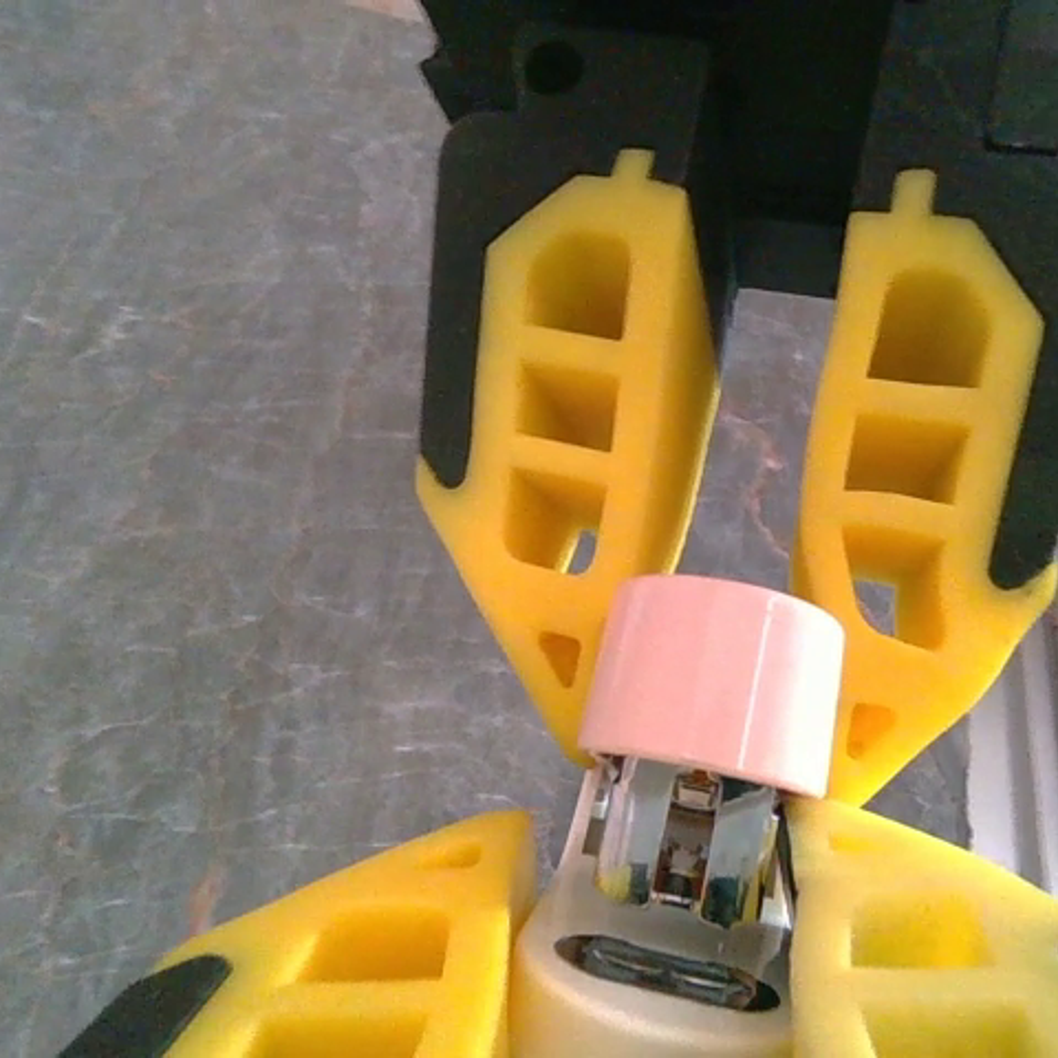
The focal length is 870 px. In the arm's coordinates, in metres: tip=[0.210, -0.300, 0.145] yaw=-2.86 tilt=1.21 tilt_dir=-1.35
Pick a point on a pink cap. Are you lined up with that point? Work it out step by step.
Pink cap: pixel (715, 686)
Going straight down, the gripper lands at: (666, 851)
Gap right in the picture ~ -0.001 m
Gap up in the picture ~ 0.000 m
Picture right, in the arm's axes = (cos(yaw), sin(yaw)) = (cos(-2.86), sin(-2.86)) = (-0.961, -0.278)
Picture up, in the arm's axes = (-sin(yaw), cos(yaw)) = (0.278, -0.961)
Move = gap right * picture right + gap up * picture up = -0.001 * (-0.961, -0.278) + 0.000 * (0.278, -0.961) = (0.001, 0.000) m
New position = tip + move = (0.210, -0.300) + (0.001, 0.000) = (0.211, -0.300) m
Distance to move = sqrt(0.001**2 + 0.000**2) = 0.001 m
Lined up (within 0.02 m)? 0.001 < 0.02, so yes
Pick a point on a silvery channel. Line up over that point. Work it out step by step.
Silvery channel: pixel (666, 847)
Going straight down, the gripper lands at: (666, 851)
Gap right in the picture ~ -0.003 m
Gap up in the picture ~ -0.007 m
Picture right, in the arm's axes = (cos(yaw), sin(yaw)) = (cos(-2.86), sin(-2.86)) = (-0.961, -0.278)
Picture up, in the arm's axes = (-sin(yaw), cos(yaw)) = (0.278, -0.961)
Move = gap right * picture right + gap up * picture up = -0.003 * (-0.961, -0.278) + (-0.007) * (0.278, -0.961) = (0.001, 0.008) m
New position = tip + move = (0.210, -0.300) + (0.001, 0.008) = (0.211, -0.292) m
Distance to move = sqrt(0.001**2 + 0.008**2) = 0.008 m
Lined up to begin with (within 0.02 m)? 0.008 < 0.02, so yes
